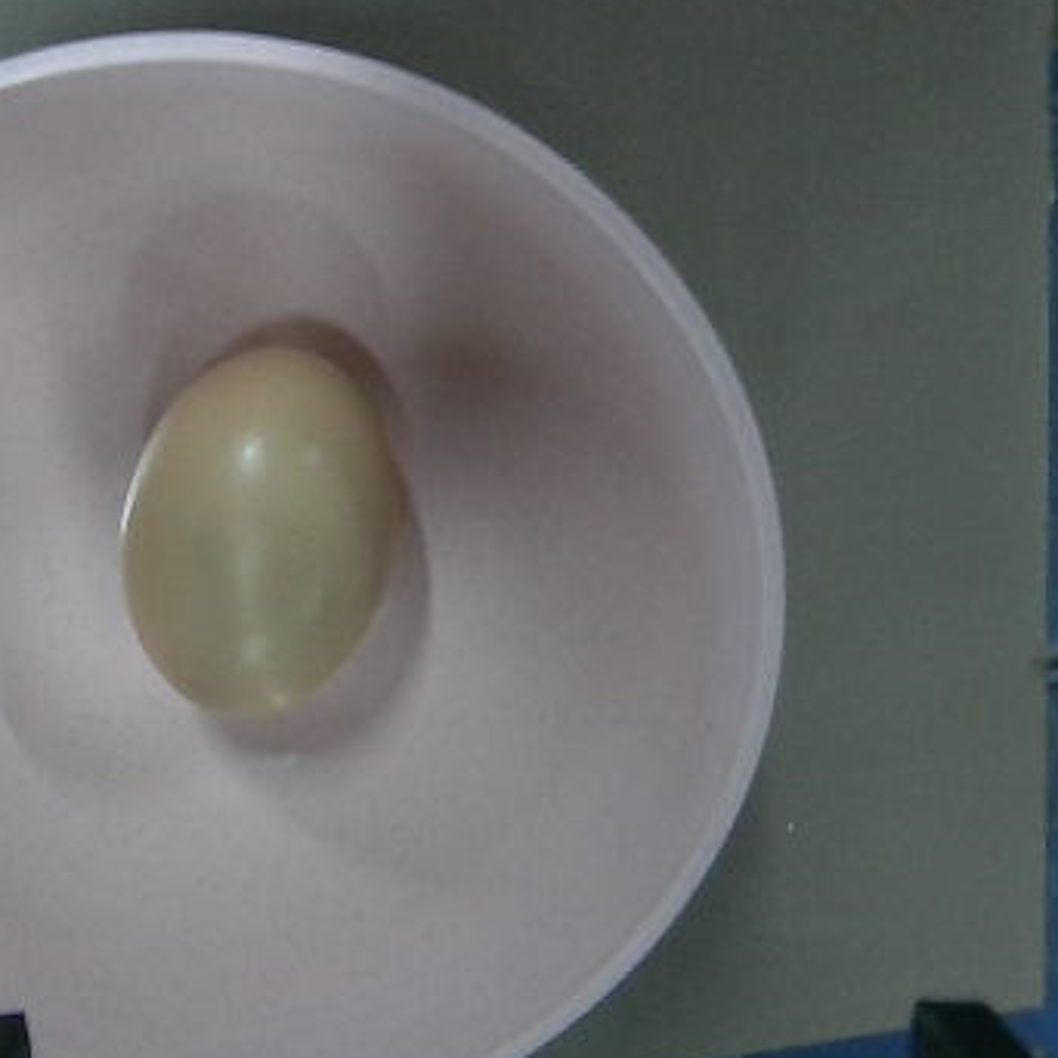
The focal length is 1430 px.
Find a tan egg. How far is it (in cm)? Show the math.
Position in the image: (261, 524)
Endpoints: (214, 710), (304, 350)
Size in the image = sqrt((304 - 214)**2 + (710 - 350)**2) = 371 px
Actual size ~ 5.5 cm
Depth = focal length * actual size / size in the image = 1430 * 5.5 / 371 = 21.2 cm
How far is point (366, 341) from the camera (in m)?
0.216
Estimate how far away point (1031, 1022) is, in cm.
26.5
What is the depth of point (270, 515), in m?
0.201
